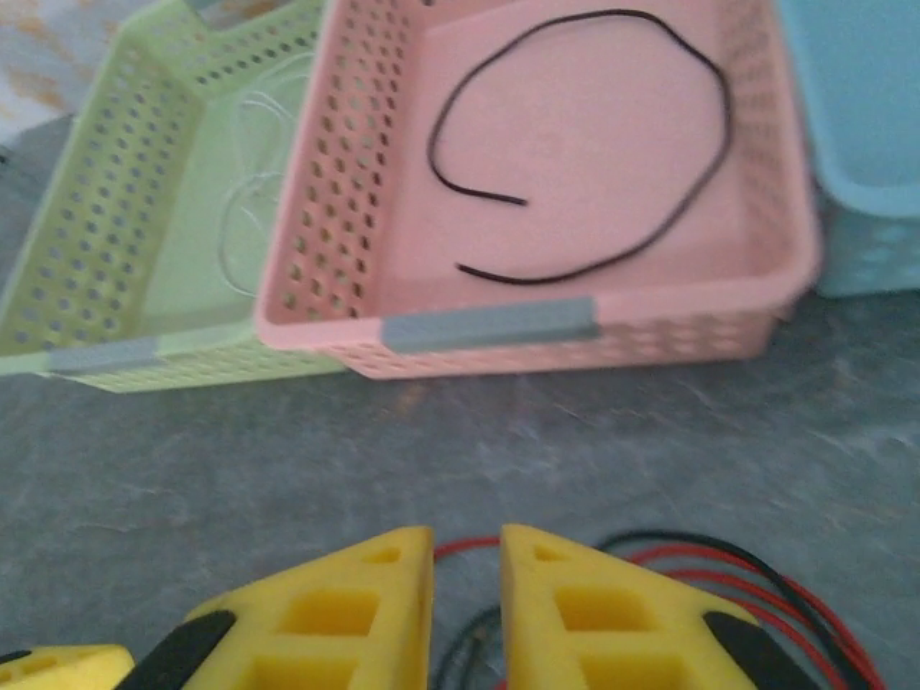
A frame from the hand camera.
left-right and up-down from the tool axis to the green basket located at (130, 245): 25 cm to the left and 4 cm down
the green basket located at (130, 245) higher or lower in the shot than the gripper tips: higher
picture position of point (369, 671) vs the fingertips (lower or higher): lower
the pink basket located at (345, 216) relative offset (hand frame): 6 cm to the left, 0 cm up and 23 cm forward
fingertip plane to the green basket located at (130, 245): 33 cm
